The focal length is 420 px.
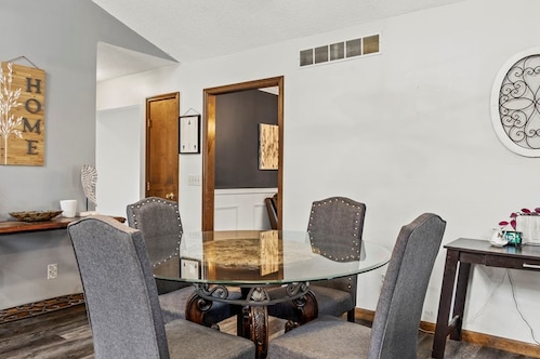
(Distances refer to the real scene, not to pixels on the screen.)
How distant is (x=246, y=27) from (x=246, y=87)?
61 centimetres

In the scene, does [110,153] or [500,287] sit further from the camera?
[110,153]

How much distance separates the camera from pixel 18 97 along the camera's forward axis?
3483 mm

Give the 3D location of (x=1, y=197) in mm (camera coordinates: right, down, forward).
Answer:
(-2161, 144, 3397)

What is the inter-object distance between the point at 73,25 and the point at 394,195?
323 cm

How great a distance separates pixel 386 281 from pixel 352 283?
3.68 feet

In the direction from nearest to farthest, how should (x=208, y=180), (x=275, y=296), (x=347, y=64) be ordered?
(x=275, y=296)
(x=347, y=64)
(x=208, y=180)

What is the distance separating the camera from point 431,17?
327 cm

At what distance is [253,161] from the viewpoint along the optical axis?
5815 millimetres

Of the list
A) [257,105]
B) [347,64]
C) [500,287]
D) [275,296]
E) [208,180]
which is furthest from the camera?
[257,105]

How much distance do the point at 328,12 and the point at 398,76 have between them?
79cm

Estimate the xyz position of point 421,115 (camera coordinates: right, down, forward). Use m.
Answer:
(1.18, -0.50, 3.32)

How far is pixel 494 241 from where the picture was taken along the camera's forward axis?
2775 mm

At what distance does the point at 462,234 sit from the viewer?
3.15 m

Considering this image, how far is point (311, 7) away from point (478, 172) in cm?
186

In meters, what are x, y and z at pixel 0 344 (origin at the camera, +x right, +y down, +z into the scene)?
(-1.87, 1.14, 2.92)

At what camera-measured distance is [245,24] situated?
394 centimetres

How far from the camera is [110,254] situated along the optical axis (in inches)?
54.2

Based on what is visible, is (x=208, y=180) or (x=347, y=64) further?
(x=208, y=180)

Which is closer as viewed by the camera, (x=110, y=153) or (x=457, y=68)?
(x=457, y=68)

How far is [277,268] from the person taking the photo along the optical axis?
188 centimetres

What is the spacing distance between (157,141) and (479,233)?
372cm

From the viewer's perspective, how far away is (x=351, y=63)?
12.1ft
